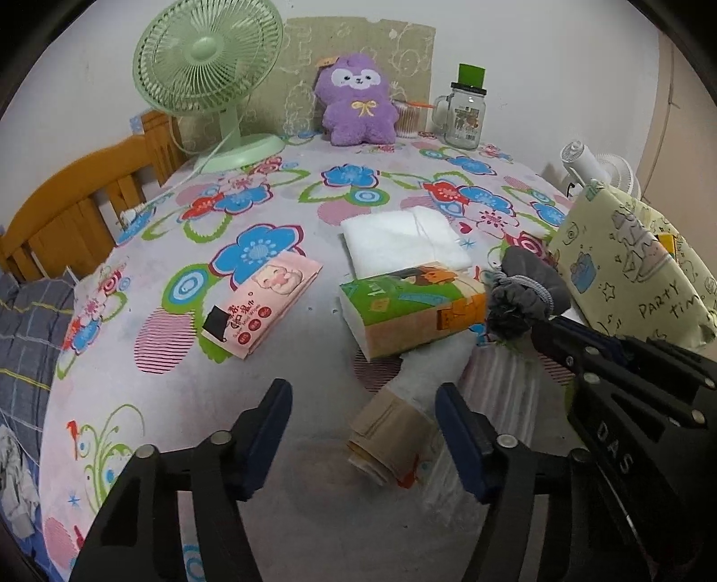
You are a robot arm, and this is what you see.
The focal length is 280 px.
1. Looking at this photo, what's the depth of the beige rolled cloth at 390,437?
Roughly 11.2 cm from the viewpoint.
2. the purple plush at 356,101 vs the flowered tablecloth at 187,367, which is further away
I think the purple plush.
